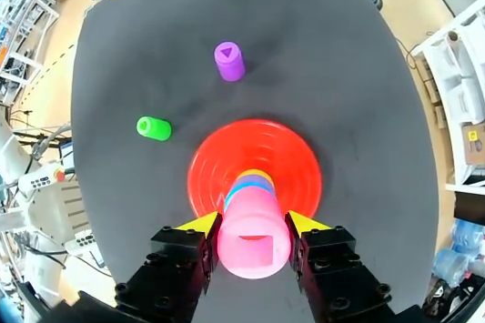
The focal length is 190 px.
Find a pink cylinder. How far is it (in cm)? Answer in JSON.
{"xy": [259, 246], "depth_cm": 7.0}
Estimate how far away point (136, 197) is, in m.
0.246
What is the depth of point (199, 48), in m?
0.258
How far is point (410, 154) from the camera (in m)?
0.243
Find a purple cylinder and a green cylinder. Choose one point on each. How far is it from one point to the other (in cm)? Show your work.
Purple cylinder: pixel (227, 53), depth ≈ 21.0 cm
Green cylinder: pixel (155, 128), depth ≈ 21.1 cm
Gap across the image ≈ 12.8 cm
Depth gap = 21.1 - 21.0 = 0.1 cm
Straight-line distance = sqrt(gap across the image^2 + depth gap^2) = sqrt(12.8^2 + 0.1^2) = 12.8 cm
